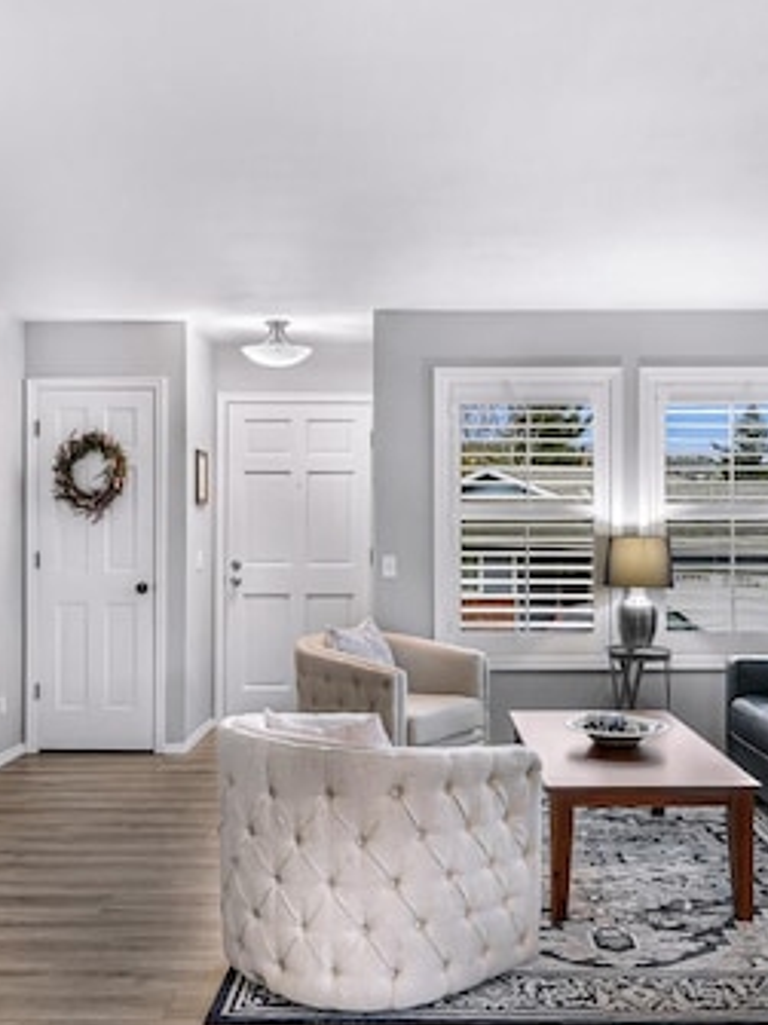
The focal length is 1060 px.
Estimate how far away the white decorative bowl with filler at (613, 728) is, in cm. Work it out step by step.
Endpoints: (569, 723), (667, 728)
Actual size ≈ 37.2 cm
Apparent size = √((667 - 569)² + (728 - 723)²) = 98 px
Distance from the camera = focal length × actual size / apparent size = 1060 × 37.2 / 98 = 402.4 cm
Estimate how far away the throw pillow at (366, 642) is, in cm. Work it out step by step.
Endpoints: (326, 634), (394, 653)
Actual size ≈ 33.7 cm
Apparent size = √((394 - 326)² + (653 - 634)²) = 71 px
Distance from the camera = focal length × actual size / apparent size = 1060 × 33.7 / 71 = 503.1 cm
